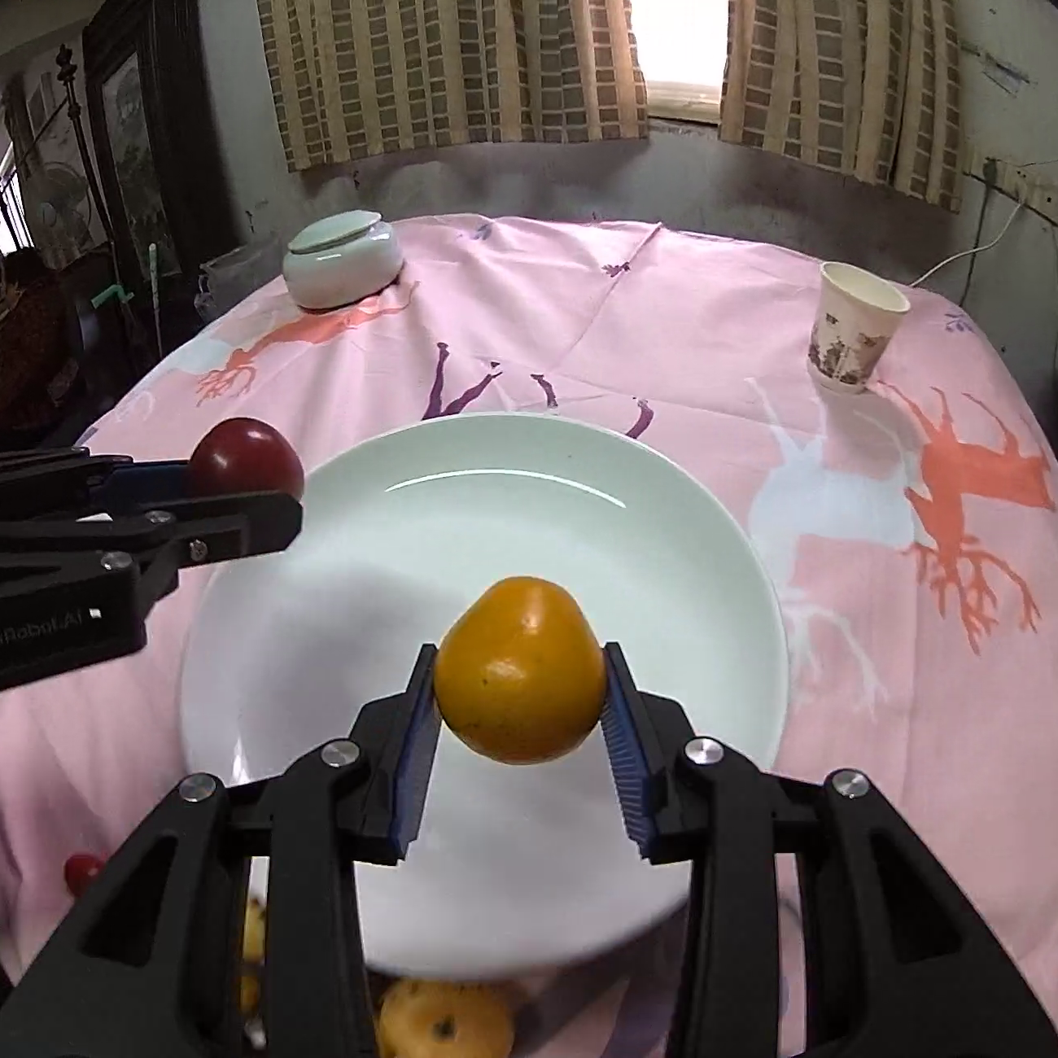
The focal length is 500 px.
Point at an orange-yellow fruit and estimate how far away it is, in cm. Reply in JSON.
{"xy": [519, 666], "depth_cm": 9.8}
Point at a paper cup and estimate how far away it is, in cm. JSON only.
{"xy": [858, 317], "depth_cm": 26.0}
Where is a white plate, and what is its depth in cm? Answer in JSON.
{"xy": [523, 868], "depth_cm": 15.2}
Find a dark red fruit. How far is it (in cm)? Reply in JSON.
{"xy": [243, 453], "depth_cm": 13.0}
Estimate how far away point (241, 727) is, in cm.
18.6
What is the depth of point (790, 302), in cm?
39.3
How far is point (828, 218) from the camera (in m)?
0.72
